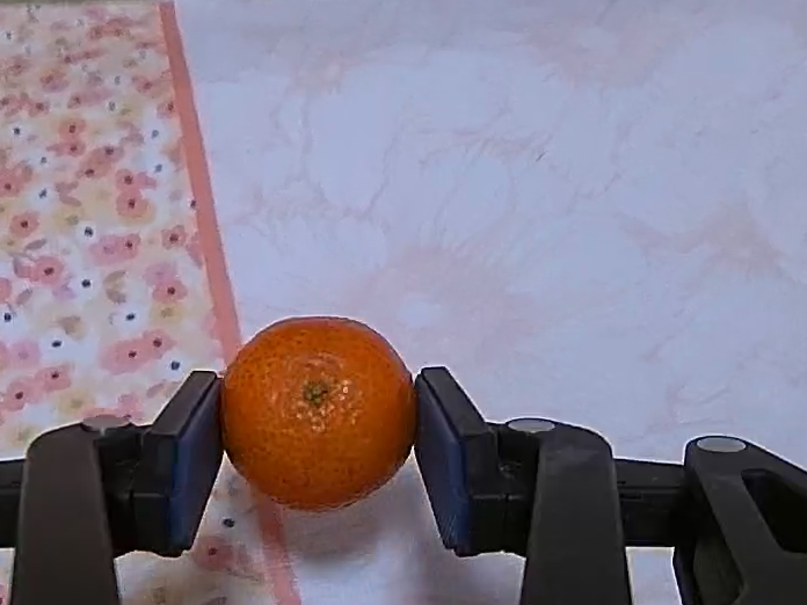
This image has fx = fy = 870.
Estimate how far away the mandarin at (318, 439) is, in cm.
15.0
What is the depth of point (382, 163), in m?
0.263
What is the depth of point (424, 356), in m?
0.227
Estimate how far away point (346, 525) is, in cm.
20.0
